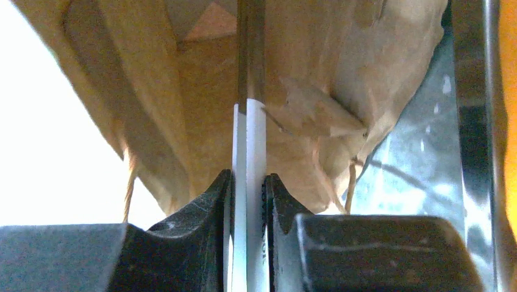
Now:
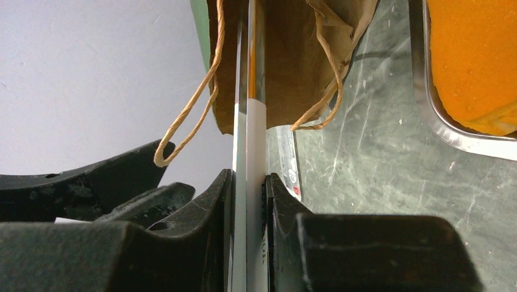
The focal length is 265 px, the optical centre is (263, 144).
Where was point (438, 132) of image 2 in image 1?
out of view
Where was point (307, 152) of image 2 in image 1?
hidden
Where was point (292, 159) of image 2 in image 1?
hidden
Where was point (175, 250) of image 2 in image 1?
on the gripper
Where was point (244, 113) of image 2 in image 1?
moved
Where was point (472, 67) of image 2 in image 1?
out of view
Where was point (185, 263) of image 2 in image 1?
on the gripper
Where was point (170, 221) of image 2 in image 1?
on the gripper
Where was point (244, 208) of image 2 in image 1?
moved
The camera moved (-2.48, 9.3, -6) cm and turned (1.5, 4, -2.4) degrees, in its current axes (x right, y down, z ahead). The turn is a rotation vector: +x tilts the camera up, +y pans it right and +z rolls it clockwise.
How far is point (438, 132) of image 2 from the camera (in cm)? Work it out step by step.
Match in image 1: out of view, so can't triangulate
Depth ~ 15.3 cm
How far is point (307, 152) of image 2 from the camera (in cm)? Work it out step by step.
Match in image 1: hidden, so can't triangulate
Depth ~ 37.3 cm
